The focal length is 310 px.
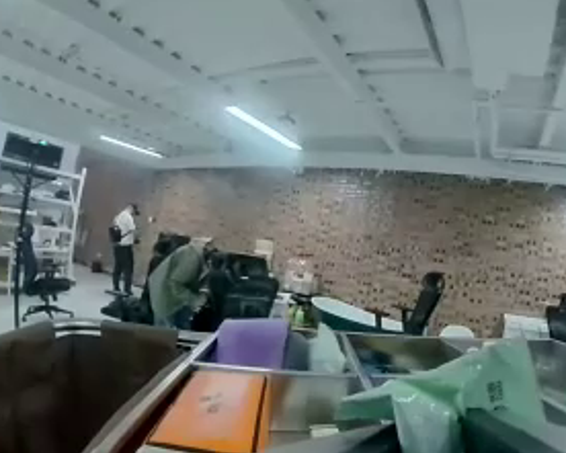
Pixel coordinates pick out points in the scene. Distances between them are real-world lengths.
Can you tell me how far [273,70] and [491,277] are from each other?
3.237 metres

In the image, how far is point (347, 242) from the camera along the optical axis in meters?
4.077

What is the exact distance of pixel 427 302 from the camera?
233.0 cm

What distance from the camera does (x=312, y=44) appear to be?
7.379 ft

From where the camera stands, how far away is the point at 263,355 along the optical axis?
17.68 inches

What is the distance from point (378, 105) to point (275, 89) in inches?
44.03

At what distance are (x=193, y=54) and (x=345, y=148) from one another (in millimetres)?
2145

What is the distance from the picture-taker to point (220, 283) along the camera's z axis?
7.858 feet

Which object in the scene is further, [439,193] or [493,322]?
[439,193]

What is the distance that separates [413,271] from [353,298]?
2.849ft

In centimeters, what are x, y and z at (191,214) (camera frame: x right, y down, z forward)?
(-154.8, -21.6, 570.0)

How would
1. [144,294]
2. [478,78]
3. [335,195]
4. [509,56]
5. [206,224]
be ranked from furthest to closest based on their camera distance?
[206,224] > [335,195] > [144,294] > [478,78] > [509,56]

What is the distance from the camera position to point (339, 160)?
427.0 centimetres

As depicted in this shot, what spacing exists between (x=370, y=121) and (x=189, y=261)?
2213 millimetres

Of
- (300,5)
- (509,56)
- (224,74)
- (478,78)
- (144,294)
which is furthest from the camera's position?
(224,74)

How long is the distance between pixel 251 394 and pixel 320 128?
13.663 ft

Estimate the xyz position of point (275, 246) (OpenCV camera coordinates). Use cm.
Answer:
(-10.7, 29.0, 466.6)

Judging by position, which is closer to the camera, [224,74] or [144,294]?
[144,294]

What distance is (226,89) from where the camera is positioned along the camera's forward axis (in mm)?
3738

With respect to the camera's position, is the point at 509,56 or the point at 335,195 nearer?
the point at 509,56

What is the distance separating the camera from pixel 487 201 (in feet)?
10.216

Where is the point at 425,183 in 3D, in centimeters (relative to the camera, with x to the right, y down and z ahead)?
(171.9, -58.8, 361.4)

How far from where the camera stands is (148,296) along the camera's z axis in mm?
2767
